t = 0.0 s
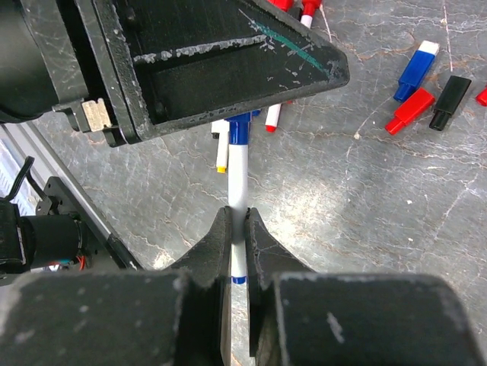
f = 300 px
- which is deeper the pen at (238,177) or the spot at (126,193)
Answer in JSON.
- {"result": "spot at (126,193)"}
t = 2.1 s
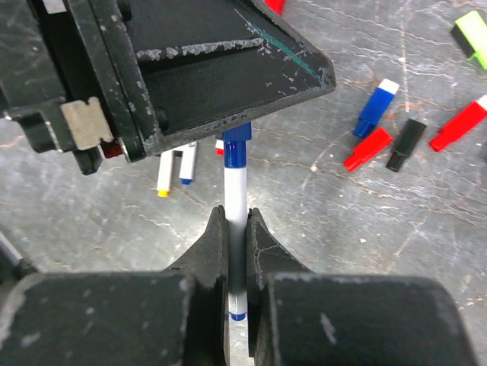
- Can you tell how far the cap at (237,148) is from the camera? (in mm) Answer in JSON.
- {"result_mm": 111}
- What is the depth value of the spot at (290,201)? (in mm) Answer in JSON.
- {"result_mm": 220}
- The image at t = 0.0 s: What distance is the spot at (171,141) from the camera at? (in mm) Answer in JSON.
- {"result_mm": 321}
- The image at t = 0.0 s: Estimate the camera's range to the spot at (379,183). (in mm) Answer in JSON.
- {"result_mm": 217}
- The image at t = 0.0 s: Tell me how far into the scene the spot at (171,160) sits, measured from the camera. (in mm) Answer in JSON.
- {"result_mm": 319}
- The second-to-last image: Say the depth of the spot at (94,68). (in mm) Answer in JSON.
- {"result_mm": 97}
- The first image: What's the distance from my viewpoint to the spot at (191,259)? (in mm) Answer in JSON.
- {"result_mm": 84}
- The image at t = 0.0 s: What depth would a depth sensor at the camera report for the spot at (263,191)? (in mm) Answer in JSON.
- {"result_mm": 263}
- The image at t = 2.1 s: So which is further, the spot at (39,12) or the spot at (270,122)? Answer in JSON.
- {"result": "spot at (270,122)"}
